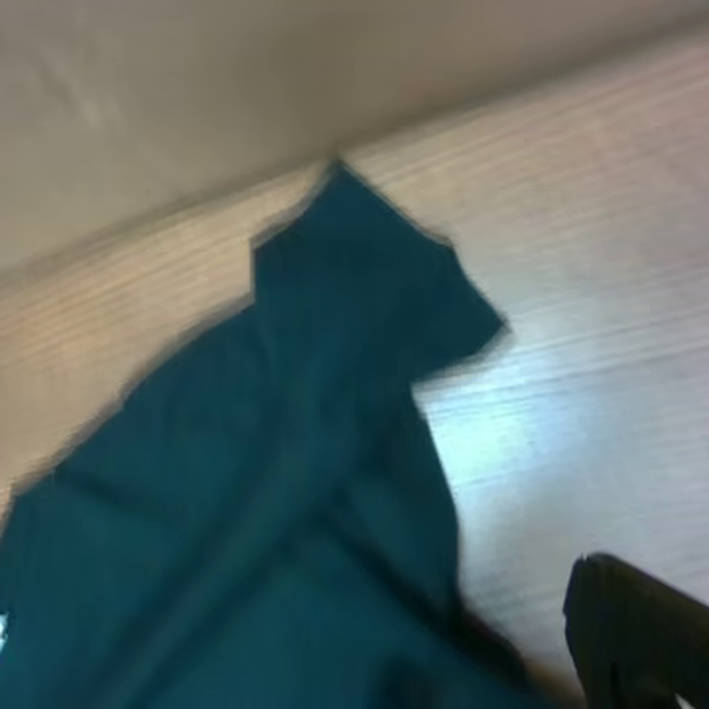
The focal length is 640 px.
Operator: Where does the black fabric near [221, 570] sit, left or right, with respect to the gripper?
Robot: Left.
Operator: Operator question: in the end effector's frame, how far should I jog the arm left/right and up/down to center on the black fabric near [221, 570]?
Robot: Left by 1.1 inches, down by 7.7 inches.
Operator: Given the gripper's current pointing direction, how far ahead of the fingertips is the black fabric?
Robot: 8.3 inches.
